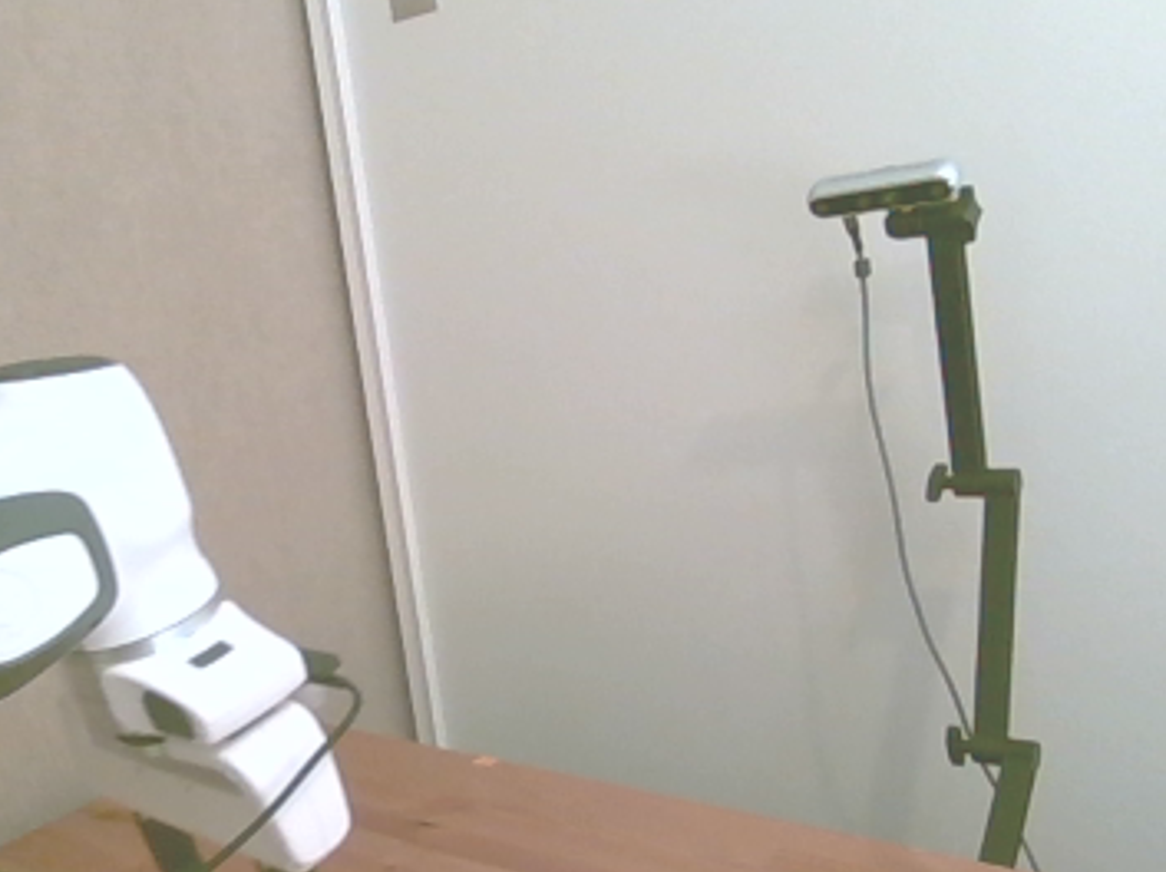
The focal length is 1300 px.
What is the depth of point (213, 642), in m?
0.63
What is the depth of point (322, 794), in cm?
62.6
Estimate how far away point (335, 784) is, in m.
0.63
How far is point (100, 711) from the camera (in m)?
0.64
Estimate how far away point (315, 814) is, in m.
0.62
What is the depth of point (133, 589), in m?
0.61
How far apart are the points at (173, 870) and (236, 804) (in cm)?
13.3
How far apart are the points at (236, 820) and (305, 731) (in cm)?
6.5
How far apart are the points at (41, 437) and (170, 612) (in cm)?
10.3
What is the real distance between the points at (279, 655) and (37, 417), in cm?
15.5
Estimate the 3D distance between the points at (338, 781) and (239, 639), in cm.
8.4
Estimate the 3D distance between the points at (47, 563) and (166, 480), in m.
0.08
